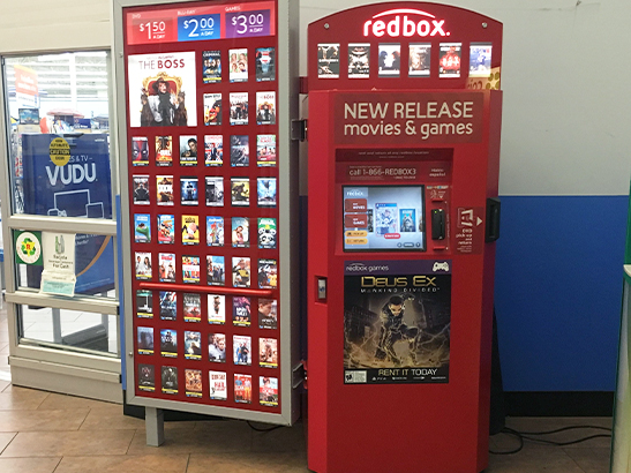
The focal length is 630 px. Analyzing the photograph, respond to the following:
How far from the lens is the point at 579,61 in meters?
3.49

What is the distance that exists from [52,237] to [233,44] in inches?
77.2

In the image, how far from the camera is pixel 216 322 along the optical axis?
3140mm

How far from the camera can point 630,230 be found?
104 inches

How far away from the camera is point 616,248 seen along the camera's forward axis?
360 centimetres

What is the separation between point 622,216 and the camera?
358 centimetres

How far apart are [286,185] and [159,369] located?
1.20m

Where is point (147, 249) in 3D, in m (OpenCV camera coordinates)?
(-0.85, 0.07, 3.17)

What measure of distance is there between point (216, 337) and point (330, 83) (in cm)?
136

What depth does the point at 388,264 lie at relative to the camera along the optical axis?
110 inches

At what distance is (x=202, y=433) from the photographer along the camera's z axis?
3518 millimetres

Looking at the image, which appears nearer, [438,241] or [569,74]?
[438,241]

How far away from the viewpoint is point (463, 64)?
2.81 m

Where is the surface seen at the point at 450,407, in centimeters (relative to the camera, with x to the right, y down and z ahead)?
(62, 79, 288)

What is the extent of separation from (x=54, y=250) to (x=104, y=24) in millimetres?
1461

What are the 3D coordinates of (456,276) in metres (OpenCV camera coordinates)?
(0.63, 0.18, 2.81)

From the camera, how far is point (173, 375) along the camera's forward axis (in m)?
3.24

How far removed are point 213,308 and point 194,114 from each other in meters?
0.95

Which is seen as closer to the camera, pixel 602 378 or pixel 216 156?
pixel 216 156

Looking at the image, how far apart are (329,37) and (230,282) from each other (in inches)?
49.1

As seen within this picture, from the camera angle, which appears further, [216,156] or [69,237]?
[69,237]
